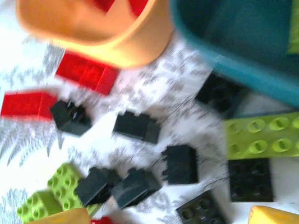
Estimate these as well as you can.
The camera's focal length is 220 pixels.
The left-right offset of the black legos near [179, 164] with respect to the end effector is 0.9 cm right.
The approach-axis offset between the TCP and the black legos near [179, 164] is 7.3 cm.
